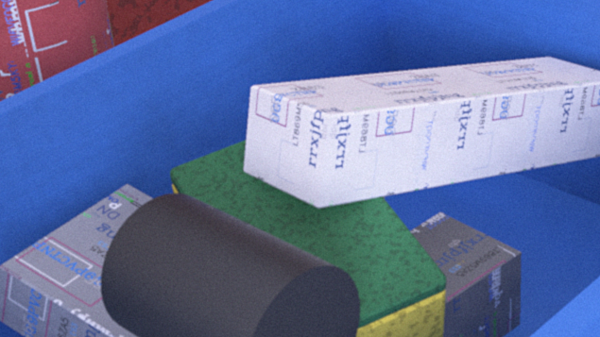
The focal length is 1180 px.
How far from the camera would you say the cylinder @ x=231, y=302 is, in inches? Leave out the unit. Answer: 13.6
I wonder if the point at x=547, y=234 is further away from the camera than the box @ x=428, y=126. Answer yes or no. Answer: yes
Which sits in front relative to the camera, the point at x=419, y=53 or the point at x=107, y=137? Answer: point at x=107, y=137
Please compare the point at x=296, y=76 and the point at x=441, y=246 and say which is nearer to the camera. Answer: point at x=441, y=246
If I'm looking through this camera, how far away is the point at x=281, y=283, in inches? Leave out the unit. Answer: 13.5
Looking at this photo, what's the depth of the point at x=334, y=121, in inches? Leave out the unit. Answer: 16.2
